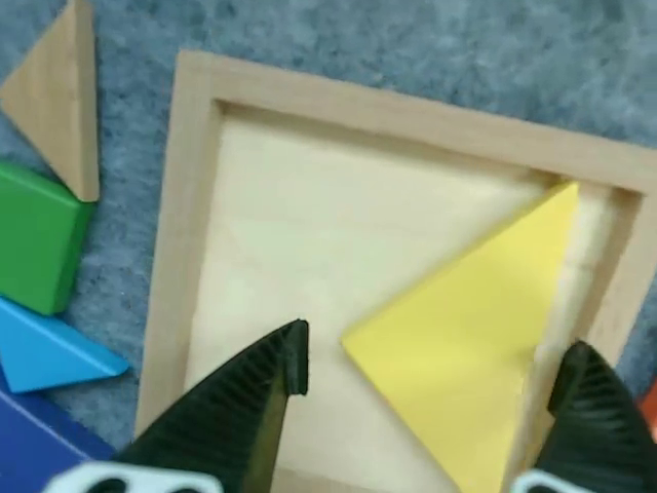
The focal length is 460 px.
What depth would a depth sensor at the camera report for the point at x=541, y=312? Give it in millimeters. 113 mm.
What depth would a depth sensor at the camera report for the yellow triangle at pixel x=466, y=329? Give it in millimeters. 116 mm.
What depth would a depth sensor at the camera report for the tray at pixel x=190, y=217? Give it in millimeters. 118 mm.
